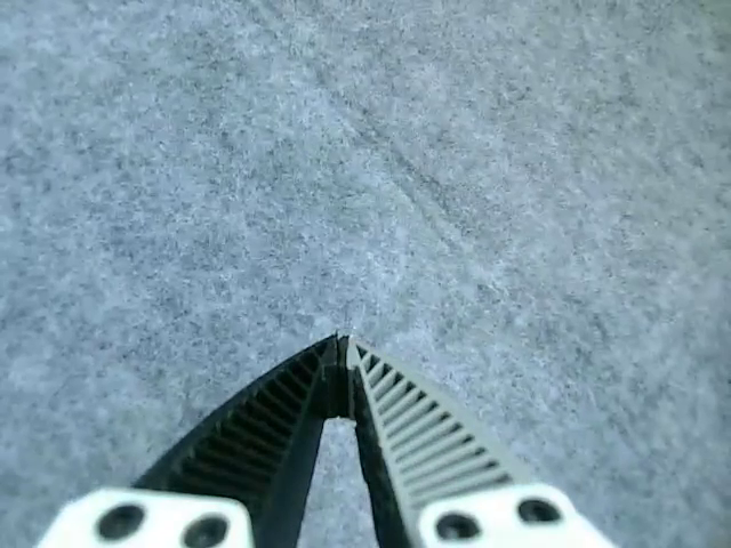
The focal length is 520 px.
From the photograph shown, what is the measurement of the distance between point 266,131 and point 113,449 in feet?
0.293

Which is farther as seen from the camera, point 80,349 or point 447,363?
point 447,363

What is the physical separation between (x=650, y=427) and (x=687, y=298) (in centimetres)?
4.3

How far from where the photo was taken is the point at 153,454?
0.409 feet

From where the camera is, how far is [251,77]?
0.145 meters

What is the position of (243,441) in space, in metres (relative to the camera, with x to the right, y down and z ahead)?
(-0.020, 0.031, 0.092)

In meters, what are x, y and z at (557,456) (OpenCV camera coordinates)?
(0.057, 0.054, 0.148)

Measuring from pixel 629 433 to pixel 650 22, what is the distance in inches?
5.41

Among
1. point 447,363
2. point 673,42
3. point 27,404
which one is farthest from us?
point 673,42

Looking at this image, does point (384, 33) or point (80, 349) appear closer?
point (80, 349)

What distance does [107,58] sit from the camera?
13.7cm

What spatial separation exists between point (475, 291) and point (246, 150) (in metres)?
0.076

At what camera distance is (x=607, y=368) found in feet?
0.509

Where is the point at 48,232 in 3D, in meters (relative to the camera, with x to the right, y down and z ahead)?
(-0.076, -0.009, 0.127)

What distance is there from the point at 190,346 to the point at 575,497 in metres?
0.115

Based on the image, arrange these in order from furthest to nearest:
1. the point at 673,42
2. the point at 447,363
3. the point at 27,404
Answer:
the point at 673,42 → the point at 447,363 → the point at 27,404

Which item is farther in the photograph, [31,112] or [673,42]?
[673,42]

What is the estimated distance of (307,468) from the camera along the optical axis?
106 millimetres

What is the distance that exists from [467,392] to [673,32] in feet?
0.477

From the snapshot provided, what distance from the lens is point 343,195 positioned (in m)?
0.147

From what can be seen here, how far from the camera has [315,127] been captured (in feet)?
0.483

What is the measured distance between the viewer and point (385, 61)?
15.5 cm

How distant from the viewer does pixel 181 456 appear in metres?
0.086
